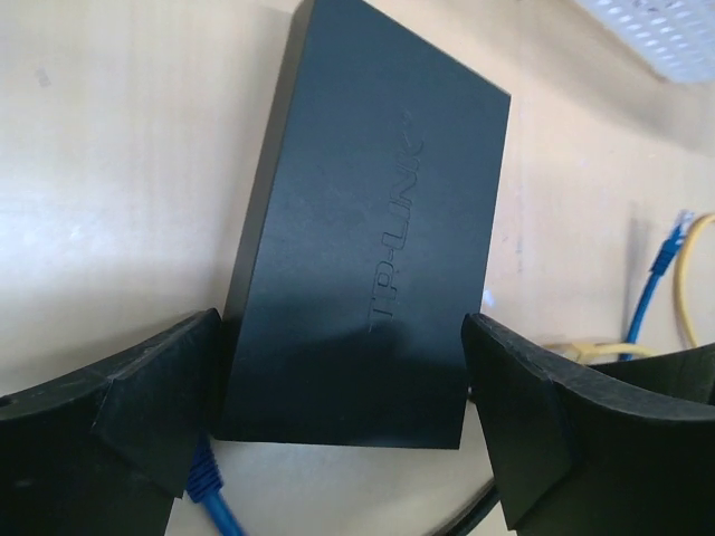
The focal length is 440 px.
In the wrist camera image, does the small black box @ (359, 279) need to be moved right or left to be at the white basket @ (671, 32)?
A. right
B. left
A. right
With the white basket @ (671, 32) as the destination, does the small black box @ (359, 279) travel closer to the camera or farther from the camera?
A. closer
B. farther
B. farther
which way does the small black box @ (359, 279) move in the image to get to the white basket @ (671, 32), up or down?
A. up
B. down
A. up
